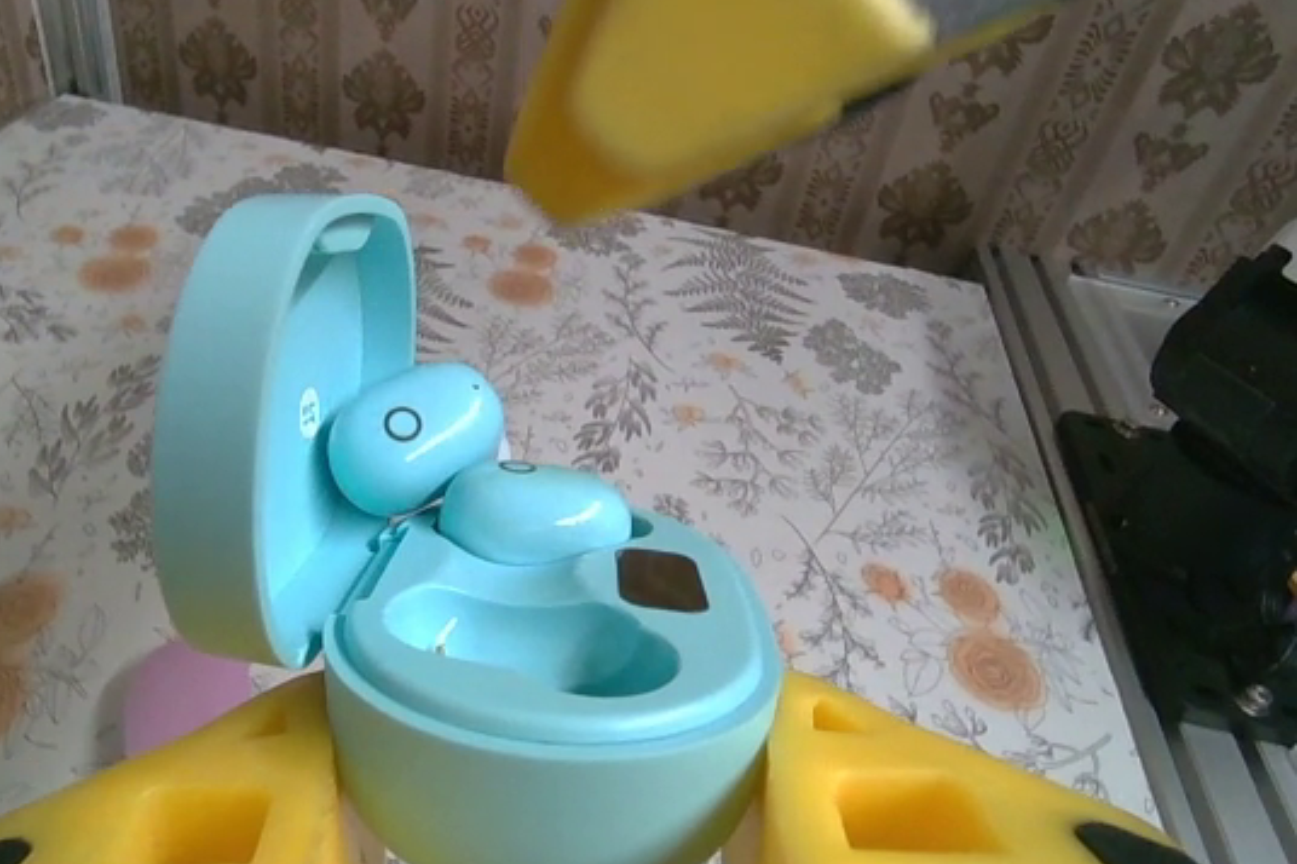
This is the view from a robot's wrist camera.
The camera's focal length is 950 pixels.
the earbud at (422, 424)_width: 1.4 centimeters.
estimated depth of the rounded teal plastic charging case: 6.5 centimeters.
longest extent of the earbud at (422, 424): 2.1 centimeters.
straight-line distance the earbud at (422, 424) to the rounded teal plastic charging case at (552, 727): 4.5 centimeters.
